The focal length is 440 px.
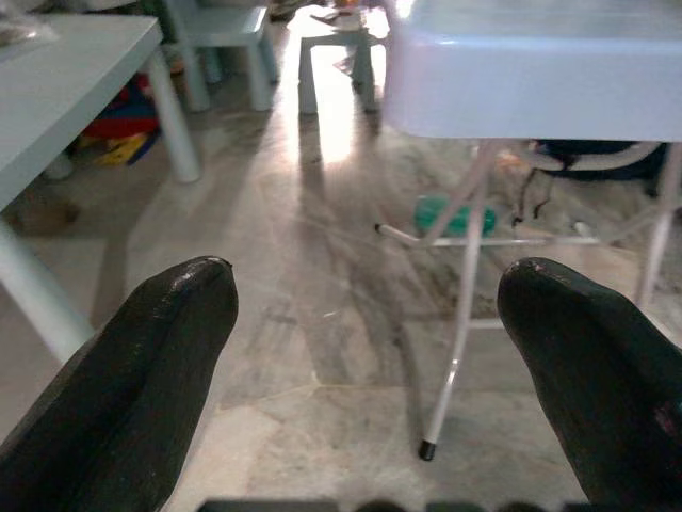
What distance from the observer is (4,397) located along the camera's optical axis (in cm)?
81.7

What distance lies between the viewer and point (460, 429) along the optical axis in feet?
2.61

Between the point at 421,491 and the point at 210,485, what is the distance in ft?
1.18

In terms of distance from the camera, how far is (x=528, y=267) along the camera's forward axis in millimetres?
96

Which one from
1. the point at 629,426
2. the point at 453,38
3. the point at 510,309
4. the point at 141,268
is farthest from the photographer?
the point at 141,268

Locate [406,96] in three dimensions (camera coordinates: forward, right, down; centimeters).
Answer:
(18.3, 2.7, -6.7)

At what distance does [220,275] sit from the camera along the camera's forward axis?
0.306 ft

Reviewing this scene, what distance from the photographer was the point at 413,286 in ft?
3.33

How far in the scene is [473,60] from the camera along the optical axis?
16.3 centimetres

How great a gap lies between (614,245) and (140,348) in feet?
4.17

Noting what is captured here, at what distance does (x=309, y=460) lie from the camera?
2.495ft

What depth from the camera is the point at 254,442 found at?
78.1 centimetres

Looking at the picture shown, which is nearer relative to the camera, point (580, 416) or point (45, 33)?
point (580, 416)

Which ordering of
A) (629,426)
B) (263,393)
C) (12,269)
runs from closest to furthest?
(629,426), (12,269), (263,393)

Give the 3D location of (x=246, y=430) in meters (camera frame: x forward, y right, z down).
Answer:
(0.796, -0.180, 0.325)

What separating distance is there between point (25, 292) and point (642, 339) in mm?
816

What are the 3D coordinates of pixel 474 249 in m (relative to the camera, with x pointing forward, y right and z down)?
(0.720, 0.219, -0.010)

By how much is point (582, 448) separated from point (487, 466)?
784mm

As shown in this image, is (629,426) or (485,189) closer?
(629,426)

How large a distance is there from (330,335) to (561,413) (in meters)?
0.86

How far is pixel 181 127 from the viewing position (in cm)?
118.1

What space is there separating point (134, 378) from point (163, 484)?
0.02 meters
